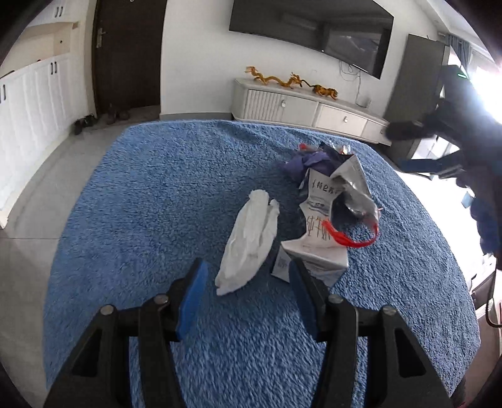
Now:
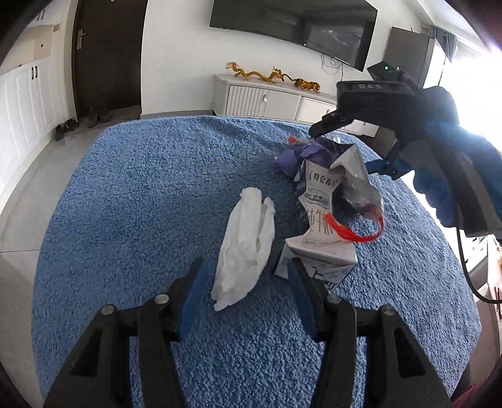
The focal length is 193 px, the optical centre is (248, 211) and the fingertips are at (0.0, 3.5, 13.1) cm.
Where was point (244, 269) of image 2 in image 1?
[246, 261]
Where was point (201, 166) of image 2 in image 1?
[216, 168]
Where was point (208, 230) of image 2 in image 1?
[218, 225]
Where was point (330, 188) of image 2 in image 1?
[332, 196]
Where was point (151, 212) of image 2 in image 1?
[167, 207]
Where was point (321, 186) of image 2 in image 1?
[324, 194]
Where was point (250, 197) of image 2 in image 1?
[257, 198]
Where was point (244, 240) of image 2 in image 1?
[249, 236]
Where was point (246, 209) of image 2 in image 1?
[253, 209]
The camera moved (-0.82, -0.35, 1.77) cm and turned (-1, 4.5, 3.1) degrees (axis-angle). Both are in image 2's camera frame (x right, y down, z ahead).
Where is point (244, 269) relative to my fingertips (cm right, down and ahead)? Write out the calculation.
Same point in image 1: (246, 261)
Lens distortion: small
With the camera's turn undone = (246, 261) rotated by (1, -4.5, -3.1) degrees = (233, 258)
Disparity in x = 233 − 244 = -11 px
Pixels from centre = 233 − 248 = -15 px
Depth = (focal length × move right − pixels from centre × move ahead) ÷ disparity = (193 × (-0.82) − (-15) × 1.77) ÷ (-11) = (-158.26 − (-26.55)) ÷ (-11) = -131.71 ÷ (-11) = 12.0 cm
Right of the camera = (x − centre x) × depth ÷ focal length = (244 − 248) × 12.0 ÷ 193 = -0.2 cm
Down from the camera = (y − centre y) × depth ÷ focal length = (269 − 211) × 12.0 ÷ 193 = 3.6 cm
From the fingertips = (right, down, depth) − fingertips = (-0.2, 3.6, 12.0) − (0.0, 3.5, 13.1) = (-0.2, 0.1, -1.1) cm
Is that point where the fingertips would close? yes
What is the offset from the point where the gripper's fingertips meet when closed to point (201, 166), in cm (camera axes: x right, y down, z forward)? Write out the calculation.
Same point in image 1: (216, 168)
Lens distortion: small
With the camera's turn undone = (216, 168) rotated by (1, -4.5, -3.1) degrees = (198, 166)
Disparity in x = 198 − 201 = -3 px, too small to triangulate
Depth by eye ≈ 21.8 cm
Right of the camera ≈ -5.5 cm
Down from the camera ≈ -5.3 cm
From the fingertips = (right, down, depth) − fingertips = (-5.5, -5.3, 21.8) − (0.0, 3.5, 13.1) = (-5.5, -8.8, 8.7) cm
Is that point where the fingertips would close? no
